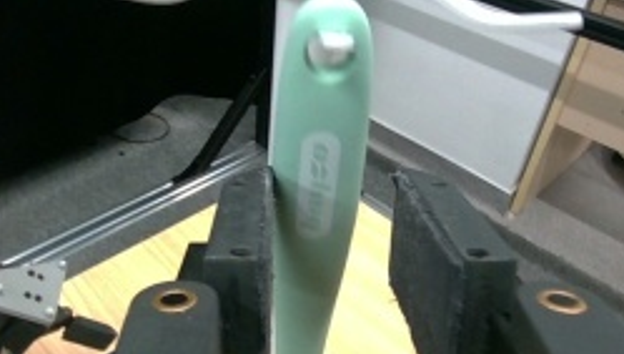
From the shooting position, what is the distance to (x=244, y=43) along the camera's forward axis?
1840 mm

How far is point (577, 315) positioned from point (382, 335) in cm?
49.9

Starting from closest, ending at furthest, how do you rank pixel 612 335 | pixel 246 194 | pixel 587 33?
1. pixel 612 335
2. pixel 246 194
3. pixel 587 33

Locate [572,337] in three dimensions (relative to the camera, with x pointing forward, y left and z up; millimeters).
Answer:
(62, -29, -18)

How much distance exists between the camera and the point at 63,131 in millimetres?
1514

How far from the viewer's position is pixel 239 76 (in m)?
1.89

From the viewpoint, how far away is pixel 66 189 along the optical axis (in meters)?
1.59

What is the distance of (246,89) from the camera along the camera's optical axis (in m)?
1.66

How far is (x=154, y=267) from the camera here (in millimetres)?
584

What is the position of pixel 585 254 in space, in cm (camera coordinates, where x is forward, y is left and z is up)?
(154.3, -75.7, -21.6)

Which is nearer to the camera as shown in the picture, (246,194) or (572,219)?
(246,194)

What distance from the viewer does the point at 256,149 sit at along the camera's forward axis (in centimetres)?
180.1

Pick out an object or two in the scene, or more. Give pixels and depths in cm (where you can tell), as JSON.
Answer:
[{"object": "hooks", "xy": [332, 41]}, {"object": "mint-green utensil", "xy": [317, 189], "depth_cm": 10.8}]

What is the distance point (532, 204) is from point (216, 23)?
1147 mm

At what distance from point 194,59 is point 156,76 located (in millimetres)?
144

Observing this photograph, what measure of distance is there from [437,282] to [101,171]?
1.73 m

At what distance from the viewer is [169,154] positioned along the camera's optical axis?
1780mm

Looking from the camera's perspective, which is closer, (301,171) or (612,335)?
(612,335)
